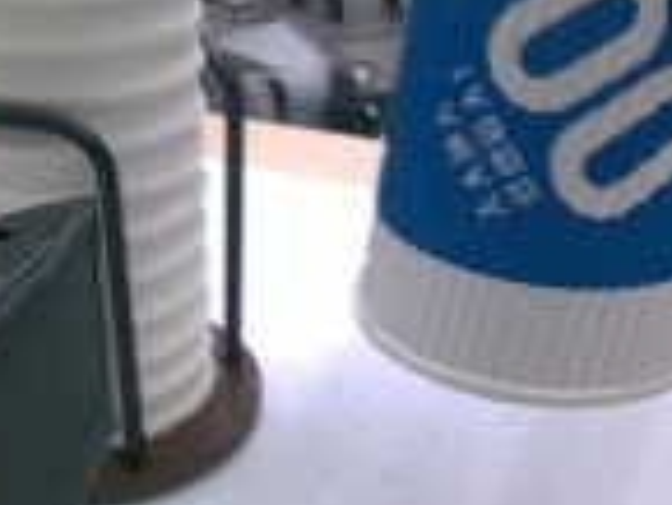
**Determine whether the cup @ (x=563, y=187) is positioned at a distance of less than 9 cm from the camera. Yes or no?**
No.

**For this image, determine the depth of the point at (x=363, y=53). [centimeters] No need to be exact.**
278 cm.

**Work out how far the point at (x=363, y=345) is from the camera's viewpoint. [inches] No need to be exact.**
16 in.

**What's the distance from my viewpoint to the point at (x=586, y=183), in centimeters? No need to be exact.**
17 cm.

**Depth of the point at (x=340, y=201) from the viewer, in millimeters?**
536 mm.

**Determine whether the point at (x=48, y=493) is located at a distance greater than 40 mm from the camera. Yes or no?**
Yes.

